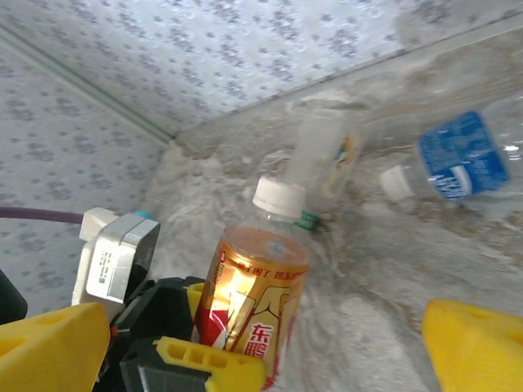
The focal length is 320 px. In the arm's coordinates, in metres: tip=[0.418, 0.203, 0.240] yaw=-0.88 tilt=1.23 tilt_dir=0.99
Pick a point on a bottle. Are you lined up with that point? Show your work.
Bottle: at (253, 287)
Going straight down, the gripper lands at: (469, 391)
Error right in the picture: about -0.054 m
Error up in the picture: about 0.042 m
Picture right, in the arm's axes = (cos(yaw), sin(yaw)) = (cos(-0.88), sin(-0.88)) = (0.637, -0.771)
Picture up, in the arm's axes = (-sin(yaw), cos(yaw)) = (0.771, 0.637)
Move = error right * picture right + error up * picture up = -0.054 * (0.637, -0.771) + 0.042 * (0.771, 0.637) = (-0.002, 0.068) m
Target = tip + move = (0.418, 0.203) + (-0.002, 0.068) = (0.416, 0.271) m
Length of the move = sqrt((-0.002)^2 + 0.068^2) = 0.068 m
Lined up (within 0.02 m)? 0.068 >= 0.02, so no
